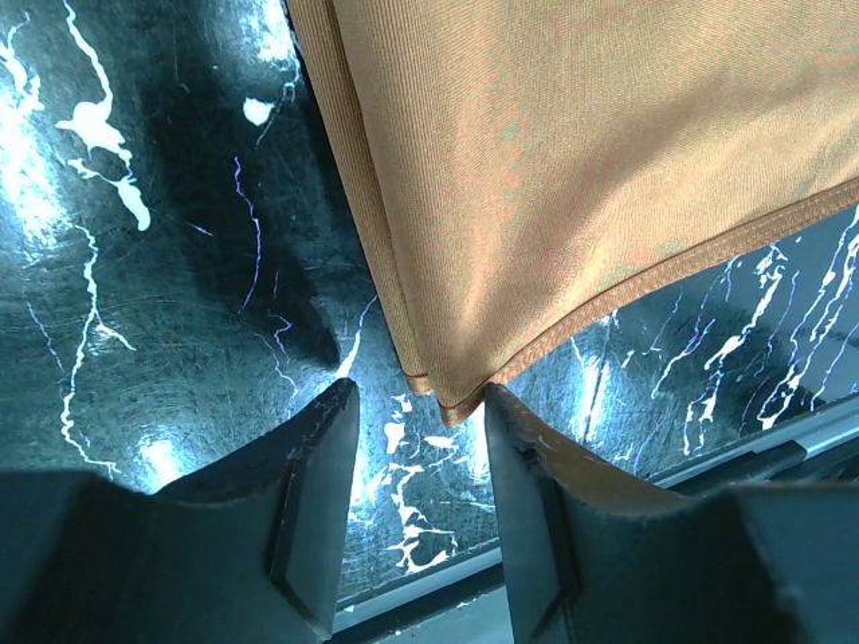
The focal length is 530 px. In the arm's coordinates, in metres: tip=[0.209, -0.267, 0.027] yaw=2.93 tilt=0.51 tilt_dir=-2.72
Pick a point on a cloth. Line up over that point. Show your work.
Cloth: pixel (550, 160)
Where the gripper would land: (412, 376)
Error right in the image ≈ 0.039 m
Error up in the image ≈ 0.061 m
Image right, in the arm's axes = (cos(yaw), sin(yaw)) = (cos(2.93), sin(2.93)) = (-0.978, 0.210)
Image up, in the arm's axes = (-sin(yaw), cos(yaw)) = (-0.210, -0.978)
Move = error right × image right + error up × image up = 0.039 × (-0.978, 0.210) + 0.061 × (-0.210, -0.978) = (-0.051, -0.051) m
New position = tip + move = (0.209, -0.267) + (-0.051, -0.051) = (0.158, -0.318) m
Distance to move = √((-0.051)² + (-0.051)²) = 0.072 m
Already lined up (within 0.02 m)? 0.072 ≥ 0.02, so no
